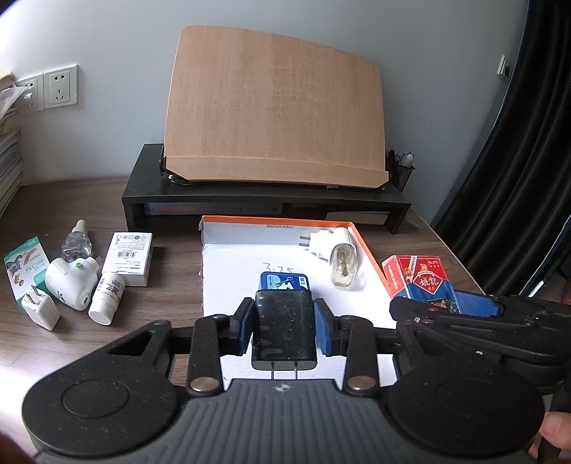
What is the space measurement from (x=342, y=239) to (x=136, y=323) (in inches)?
11.20

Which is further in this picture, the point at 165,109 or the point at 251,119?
the point at 165,109

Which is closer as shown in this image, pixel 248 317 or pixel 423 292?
pixel 248 317

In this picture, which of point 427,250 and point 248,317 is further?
point 427,250

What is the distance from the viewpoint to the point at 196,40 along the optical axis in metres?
0.316

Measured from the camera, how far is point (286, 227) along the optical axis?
386mm

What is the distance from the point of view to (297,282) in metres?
0.311

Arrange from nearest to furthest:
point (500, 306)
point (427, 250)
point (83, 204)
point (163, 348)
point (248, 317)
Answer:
point (163, 348) < point (248, 317) < point (500, 306) < point (83, 204) < point (427, 250)

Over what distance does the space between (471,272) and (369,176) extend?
599 millimetres

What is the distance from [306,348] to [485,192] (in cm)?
88.1

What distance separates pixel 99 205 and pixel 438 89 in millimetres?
823

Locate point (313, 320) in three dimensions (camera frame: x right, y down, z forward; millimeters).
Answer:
(15, 40, 136)

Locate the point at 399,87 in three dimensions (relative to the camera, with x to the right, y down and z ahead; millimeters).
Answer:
(271, -370, 511)

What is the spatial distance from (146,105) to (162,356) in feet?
1.623

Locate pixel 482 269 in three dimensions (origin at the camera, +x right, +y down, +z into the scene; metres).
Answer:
(0.658, 0.085, 0.705)

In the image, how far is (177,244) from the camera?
364mm

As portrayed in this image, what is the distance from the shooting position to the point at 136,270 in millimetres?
281

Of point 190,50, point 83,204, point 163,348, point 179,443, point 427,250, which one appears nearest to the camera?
point 179,443

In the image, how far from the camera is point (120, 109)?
15.36 inches

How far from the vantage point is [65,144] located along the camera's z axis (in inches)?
14.99

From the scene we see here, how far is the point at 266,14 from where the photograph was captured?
34.9 cm

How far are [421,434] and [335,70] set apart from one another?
0.511 meters

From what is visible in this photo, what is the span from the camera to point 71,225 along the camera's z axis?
336 mm
